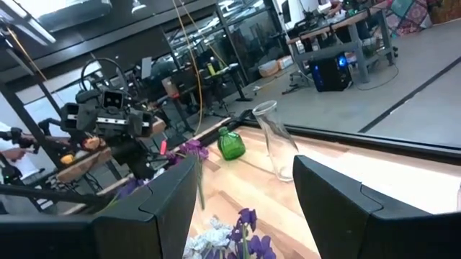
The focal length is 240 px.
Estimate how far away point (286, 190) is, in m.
0.407
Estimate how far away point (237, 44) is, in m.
5.326
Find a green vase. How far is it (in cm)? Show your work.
Position in the image: (231, 146)
Endpoints: (221, 127), (237, 157)
Size in pixels = √((237 − 221)² + (157 − 127)²) = 34 px
True size ≈ 8.9 cm
Distance = focal length × true size ÷ size in pixels = 240 × 8.9 ÷ 34 = 62.8 cm
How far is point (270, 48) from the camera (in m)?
5.605
